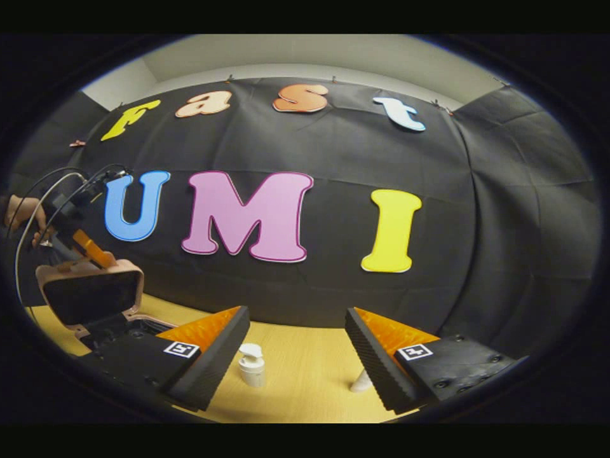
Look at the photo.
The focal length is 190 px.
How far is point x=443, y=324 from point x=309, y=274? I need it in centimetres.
65.7
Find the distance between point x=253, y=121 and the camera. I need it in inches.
19.9
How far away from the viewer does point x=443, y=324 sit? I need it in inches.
20.9
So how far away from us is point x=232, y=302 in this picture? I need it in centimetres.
52.6
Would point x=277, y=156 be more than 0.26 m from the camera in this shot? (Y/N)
Y
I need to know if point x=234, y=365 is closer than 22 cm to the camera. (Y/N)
N
